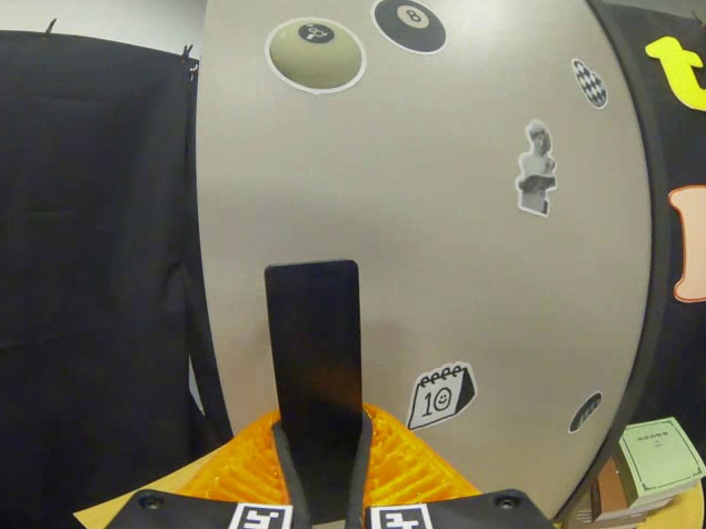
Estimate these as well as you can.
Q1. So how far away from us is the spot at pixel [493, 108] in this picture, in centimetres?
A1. 18.6 centimetres

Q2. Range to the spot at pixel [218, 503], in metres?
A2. 0.063 metres

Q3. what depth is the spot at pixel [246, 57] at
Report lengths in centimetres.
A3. 13.4 centimetres

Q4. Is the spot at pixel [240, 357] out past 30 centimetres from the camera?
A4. no

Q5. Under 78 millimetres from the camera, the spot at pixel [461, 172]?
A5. no

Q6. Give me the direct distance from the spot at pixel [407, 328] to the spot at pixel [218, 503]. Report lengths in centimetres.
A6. 13.2 centimetres

